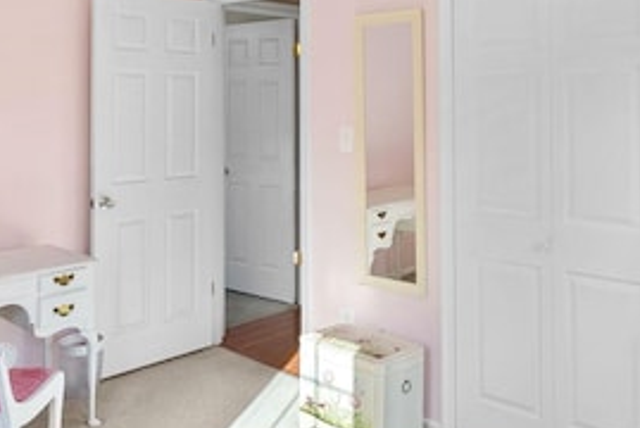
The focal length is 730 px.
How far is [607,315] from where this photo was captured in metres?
2.82

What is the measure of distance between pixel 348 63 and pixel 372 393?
1.55 meters

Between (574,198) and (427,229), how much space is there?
27.9 inches

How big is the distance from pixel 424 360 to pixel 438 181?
2.63 feet

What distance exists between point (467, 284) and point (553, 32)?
1.13 m

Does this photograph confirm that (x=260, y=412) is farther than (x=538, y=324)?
Yes

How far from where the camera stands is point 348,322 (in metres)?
3.70

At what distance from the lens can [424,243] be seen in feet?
11.0

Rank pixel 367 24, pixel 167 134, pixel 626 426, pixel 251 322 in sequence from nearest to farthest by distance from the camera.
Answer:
1. pixel 626 426
2. pixel 367 24
3. pixel 167 134
4. pixel 251 322

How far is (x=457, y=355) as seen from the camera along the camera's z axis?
3.30 m

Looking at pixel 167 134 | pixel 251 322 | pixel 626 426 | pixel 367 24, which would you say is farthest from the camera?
pixel 251 322

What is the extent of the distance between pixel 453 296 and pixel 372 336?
1.36ft

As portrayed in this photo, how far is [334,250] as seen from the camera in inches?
147

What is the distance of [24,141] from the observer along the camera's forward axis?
3.62 meters

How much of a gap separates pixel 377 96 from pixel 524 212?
907 millimetres

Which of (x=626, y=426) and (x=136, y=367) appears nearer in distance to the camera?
(x=626, y=426)

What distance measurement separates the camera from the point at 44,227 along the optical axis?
12.3 ft

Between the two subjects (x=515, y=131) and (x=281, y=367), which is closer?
(x=515, y=131)

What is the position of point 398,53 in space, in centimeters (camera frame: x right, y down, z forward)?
(37, -75, 334)

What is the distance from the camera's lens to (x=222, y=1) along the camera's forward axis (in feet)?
13.9

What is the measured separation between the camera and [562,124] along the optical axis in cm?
283

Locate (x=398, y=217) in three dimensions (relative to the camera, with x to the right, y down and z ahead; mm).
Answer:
(369, 7, 3453)

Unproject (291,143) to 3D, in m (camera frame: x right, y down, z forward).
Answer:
(-0.20, -0.52, 5.24)
